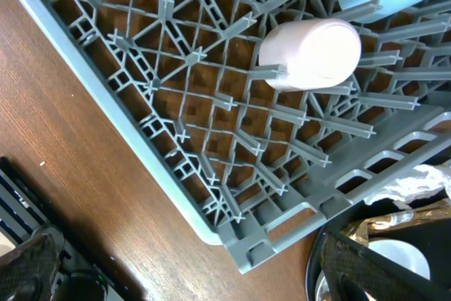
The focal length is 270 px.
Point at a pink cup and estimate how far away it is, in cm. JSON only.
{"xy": [312, 54], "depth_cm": 23.2}
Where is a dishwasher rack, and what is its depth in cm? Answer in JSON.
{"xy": [200, 125], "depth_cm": 33.6}
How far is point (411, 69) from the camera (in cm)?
31.7
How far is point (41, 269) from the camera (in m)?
0.085
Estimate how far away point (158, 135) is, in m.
0.330
